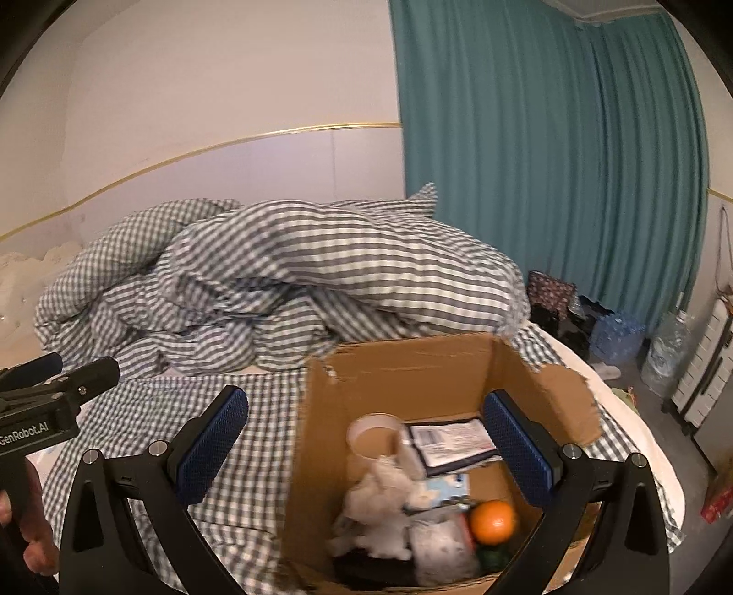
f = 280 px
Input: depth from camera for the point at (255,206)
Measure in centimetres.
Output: 42.6 centimetres
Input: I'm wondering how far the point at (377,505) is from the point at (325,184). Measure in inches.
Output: 51.0 inches
